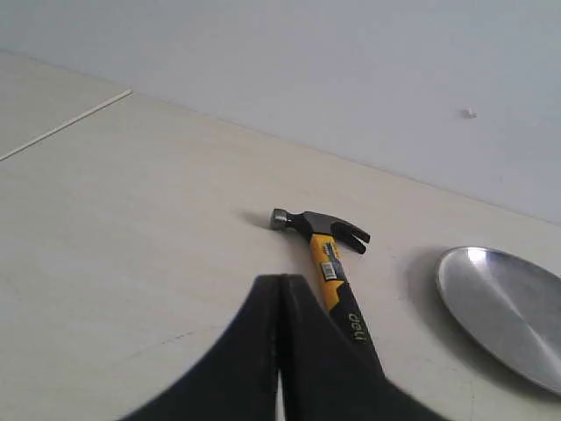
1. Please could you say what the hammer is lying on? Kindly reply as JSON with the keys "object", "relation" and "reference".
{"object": "hammer", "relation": "on", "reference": "pale table"}
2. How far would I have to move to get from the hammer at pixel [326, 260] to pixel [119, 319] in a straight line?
0.192 metres or so.
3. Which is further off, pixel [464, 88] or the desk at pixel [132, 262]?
Farther: pixel [464, 88]
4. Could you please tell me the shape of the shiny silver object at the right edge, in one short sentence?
It looks round, though part of it is cut off by the edge of the photo.
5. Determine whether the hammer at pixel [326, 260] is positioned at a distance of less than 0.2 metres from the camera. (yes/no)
no
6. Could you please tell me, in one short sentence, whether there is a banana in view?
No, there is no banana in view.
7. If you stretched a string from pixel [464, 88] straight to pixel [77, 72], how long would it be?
Around 0.610 metres, point to point.
